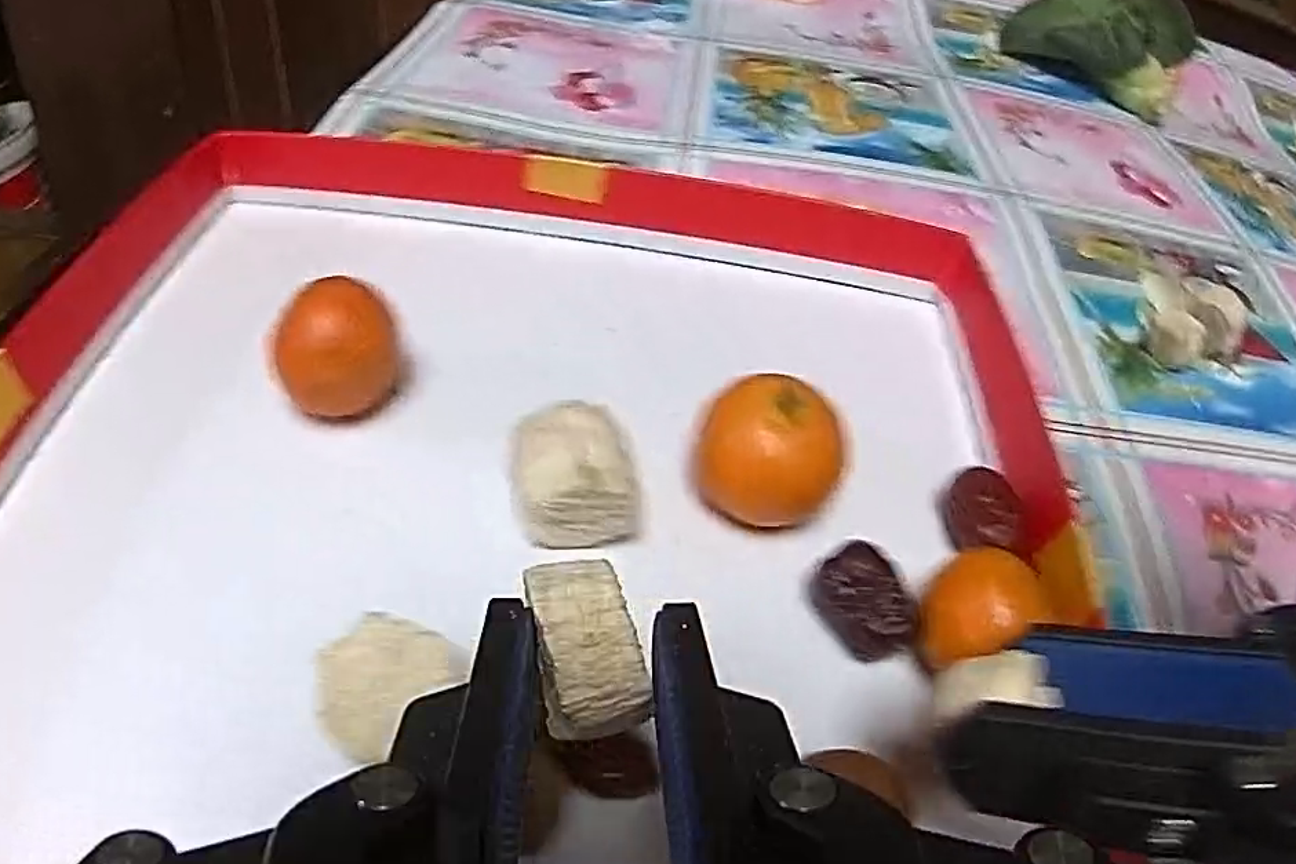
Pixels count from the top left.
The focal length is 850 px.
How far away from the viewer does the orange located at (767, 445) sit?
17.0 cm
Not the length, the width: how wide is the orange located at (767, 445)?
3.1 cm
